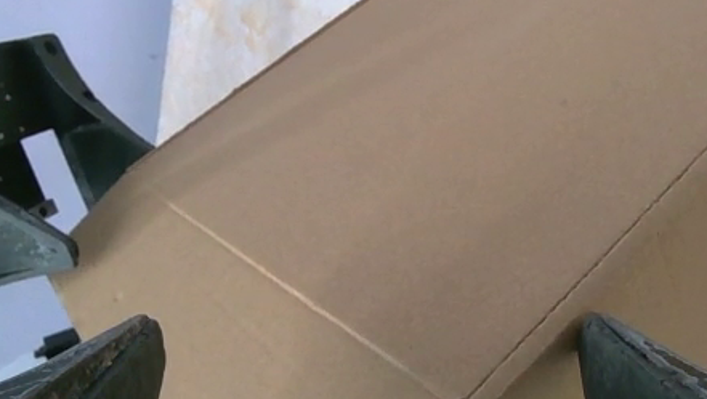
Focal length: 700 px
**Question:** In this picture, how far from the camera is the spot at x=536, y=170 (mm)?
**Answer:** 182 millimeters.

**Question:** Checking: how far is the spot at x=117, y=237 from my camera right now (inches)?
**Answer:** 11.3 inches.

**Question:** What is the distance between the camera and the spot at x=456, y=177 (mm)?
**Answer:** 198 millimeters.

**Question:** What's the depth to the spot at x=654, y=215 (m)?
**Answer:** 0.152 meters.

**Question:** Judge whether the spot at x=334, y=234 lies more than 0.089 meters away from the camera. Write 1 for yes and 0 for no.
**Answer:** 1

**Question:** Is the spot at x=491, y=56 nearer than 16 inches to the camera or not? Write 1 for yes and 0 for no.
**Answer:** 1

